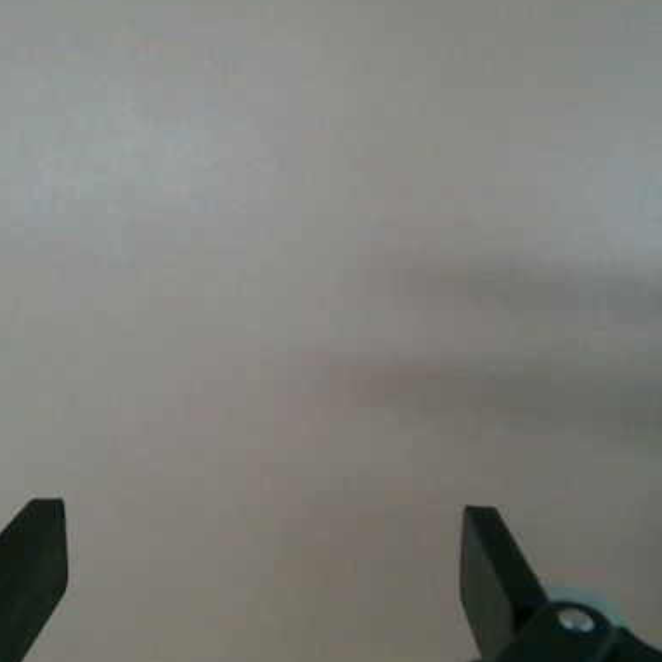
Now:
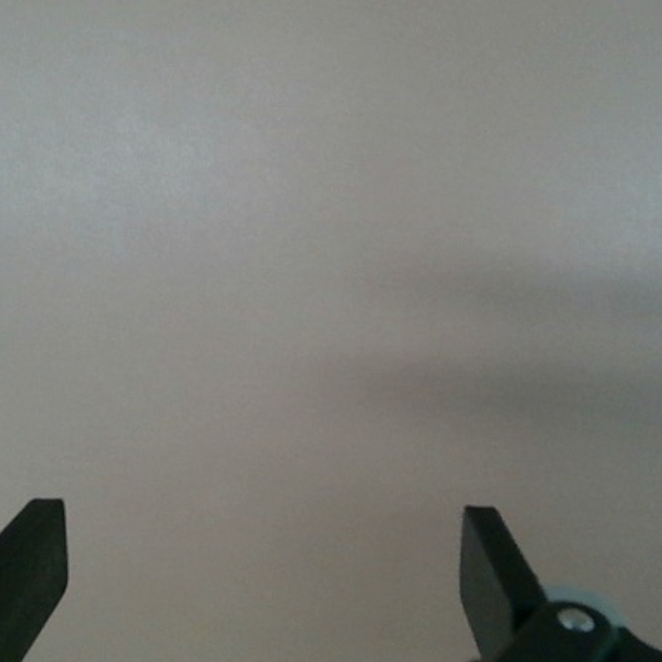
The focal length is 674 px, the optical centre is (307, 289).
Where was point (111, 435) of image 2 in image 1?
[111, 435]
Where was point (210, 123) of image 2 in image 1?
[210, 122]
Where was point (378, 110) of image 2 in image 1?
[379, 108]
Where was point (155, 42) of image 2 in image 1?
[154, 40]
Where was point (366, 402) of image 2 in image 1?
[367, 401]
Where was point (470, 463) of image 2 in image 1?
[471, 462]
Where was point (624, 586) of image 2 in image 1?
[625, 585]
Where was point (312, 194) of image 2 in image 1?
[313, 193]
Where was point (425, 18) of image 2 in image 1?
[426, 15]
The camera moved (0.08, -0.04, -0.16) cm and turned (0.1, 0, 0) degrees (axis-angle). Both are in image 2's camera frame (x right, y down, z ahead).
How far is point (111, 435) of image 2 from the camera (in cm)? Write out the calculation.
Match in image 1: (111, 435)
Lens distortion: small
Without the rotation = (111, 435) rotated by (-0.1, 0, 0) degrees = (111, 436)
Parallax in y = 436 - 435 = 1 px, too small to triangulate
Depth by eye ~ 58.0 cm
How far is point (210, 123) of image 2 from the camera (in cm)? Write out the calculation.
Match in image 1: (210, 122)
Lens distortion: small
Without the rotation = (210, 122) rotated by (-0.1, 0, 0) degrees = (210, 123)
Parallax in x = 210 - 210 = 0 px, too small to triangulate
Depth by eye ~ 55.1 cm
